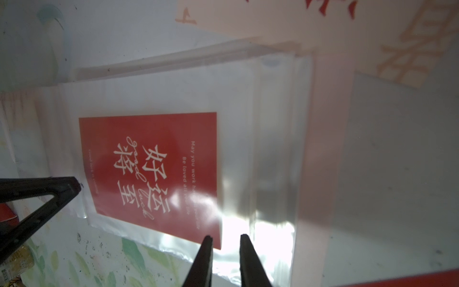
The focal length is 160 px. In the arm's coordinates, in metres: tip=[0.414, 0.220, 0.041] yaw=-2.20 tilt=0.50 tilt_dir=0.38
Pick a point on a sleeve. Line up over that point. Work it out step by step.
Sleeve: pixel (273, 148)
Going straight down, the gripper lands at: (239, 218)
Gap right in the picture ~ 0.020 m
Gap up in the picture ~ 0.049 m
Picture right, in the arm's axes = (cos(yaw), sin(yaw)) = (cos(-2.20), sin(-2.20)) = (-0.589, -0.808)
Picture up, in the arm's axes = (-sin(yaw), cos(yaw)) = (0.808, -0.589)
Move = gap right * picture right + gap up * picture up = 0.020 * (-0.589, -0.808) + 0.049 * (0.808, -0.589) = (0.028, -0.045) m
New position = tip + move = (0.414, 0.220) + (0.028, -0.045) = (0.442, 0.175) m
Length of the move = sqrt(0.028**2 + (-0.045)**2) = 0.053 m
Lined up before the move (within 0.02 m)? 0.053 >= 0.02, so no
